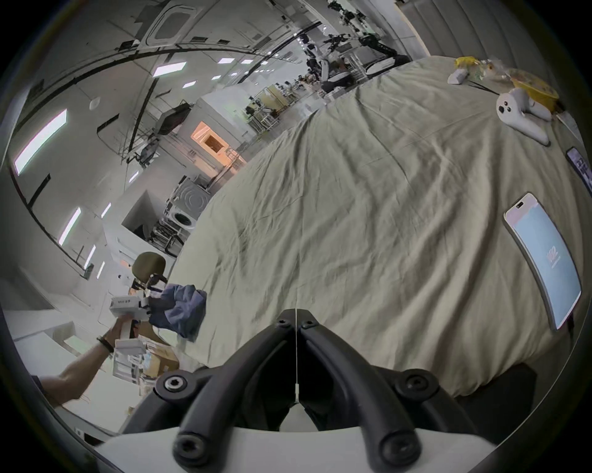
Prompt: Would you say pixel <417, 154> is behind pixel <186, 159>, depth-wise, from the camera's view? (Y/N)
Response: N

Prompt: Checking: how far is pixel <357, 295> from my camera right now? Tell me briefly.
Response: 7.5 in or so.

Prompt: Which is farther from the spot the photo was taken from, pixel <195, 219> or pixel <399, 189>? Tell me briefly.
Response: Pixel <195, 219>, it's more distant.

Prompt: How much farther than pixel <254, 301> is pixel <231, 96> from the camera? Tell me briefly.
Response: 202.9 in behind.

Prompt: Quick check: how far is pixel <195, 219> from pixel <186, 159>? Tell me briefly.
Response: It's about 232.6 in.

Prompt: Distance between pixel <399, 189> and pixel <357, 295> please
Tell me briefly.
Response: approx 6.5 in

